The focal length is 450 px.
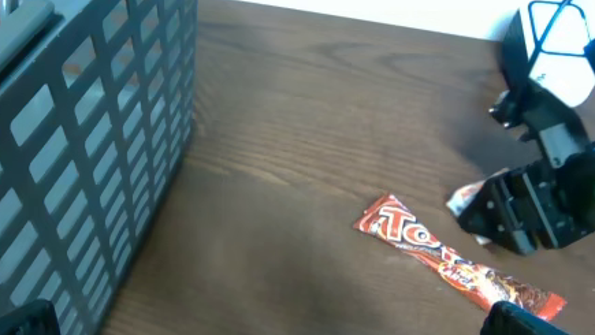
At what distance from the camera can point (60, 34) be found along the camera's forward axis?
14.1cm

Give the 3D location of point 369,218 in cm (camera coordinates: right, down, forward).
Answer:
(6.8, 4.8, 43.0)

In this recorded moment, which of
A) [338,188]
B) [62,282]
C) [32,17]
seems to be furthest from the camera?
[338,188]

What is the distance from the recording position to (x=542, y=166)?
0.36 meters

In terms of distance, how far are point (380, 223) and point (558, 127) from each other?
165 millimetres

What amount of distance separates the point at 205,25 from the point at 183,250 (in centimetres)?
36.5

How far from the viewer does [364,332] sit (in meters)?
0.36

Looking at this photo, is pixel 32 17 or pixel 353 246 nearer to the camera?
pixel 32 17

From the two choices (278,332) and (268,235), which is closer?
(278,332)

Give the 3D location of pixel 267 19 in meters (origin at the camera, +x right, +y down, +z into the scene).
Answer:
(-0.045, -0.216, 0.650)

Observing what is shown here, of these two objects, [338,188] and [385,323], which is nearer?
[385,323]

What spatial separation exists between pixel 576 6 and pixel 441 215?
34.6cm

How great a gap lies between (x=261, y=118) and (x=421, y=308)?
0.26 meters

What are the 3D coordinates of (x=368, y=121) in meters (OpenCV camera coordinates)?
(0.082, -0.054, 0.529)

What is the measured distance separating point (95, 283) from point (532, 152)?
1.553 ft

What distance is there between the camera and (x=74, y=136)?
197 mm

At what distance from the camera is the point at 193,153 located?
1.537 ft

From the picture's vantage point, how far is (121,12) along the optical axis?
0.730ft

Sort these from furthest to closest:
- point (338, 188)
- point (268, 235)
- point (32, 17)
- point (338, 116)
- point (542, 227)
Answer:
point (338, 116), point (338, 188), point (268, 235), point (542, 227), point (32, 17)

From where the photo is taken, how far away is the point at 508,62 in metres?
0.60

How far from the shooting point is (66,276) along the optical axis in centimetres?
23.3

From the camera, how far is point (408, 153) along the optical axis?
0.50m

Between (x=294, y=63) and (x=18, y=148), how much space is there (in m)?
0.46
